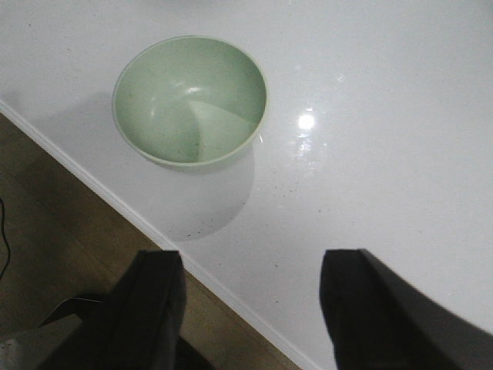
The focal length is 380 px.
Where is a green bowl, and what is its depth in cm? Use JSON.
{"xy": [190, 95], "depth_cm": 39.8}
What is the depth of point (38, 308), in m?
0.984
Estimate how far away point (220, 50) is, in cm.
35.5
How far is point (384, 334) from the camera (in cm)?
7.8
